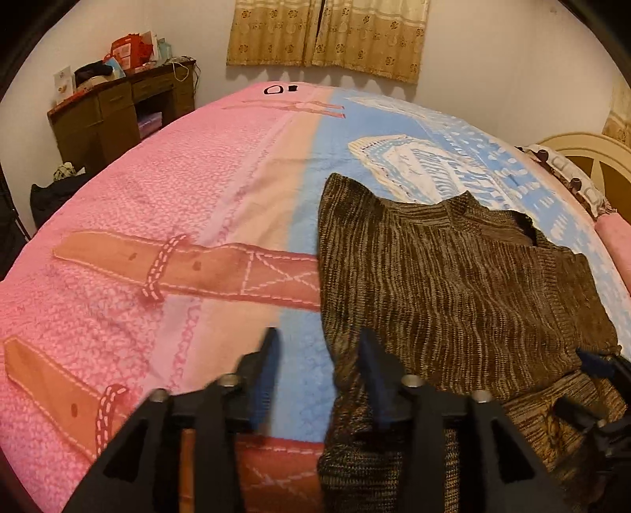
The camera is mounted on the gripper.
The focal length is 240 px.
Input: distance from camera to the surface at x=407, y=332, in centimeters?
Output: 12.4 centimeters
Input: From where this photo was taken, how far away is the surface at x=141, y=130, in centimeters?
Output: 110.3 centimeters
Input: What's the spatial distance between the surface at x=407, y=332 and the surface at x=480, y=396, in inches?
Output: 2.4 inches
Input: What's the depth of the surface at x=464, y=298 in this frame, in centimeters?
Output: 14.3 centimeters
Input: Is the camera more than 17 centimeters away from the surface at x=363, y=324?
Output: No
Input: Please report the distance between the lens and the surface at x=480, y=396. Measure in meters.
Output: 0.064 meters
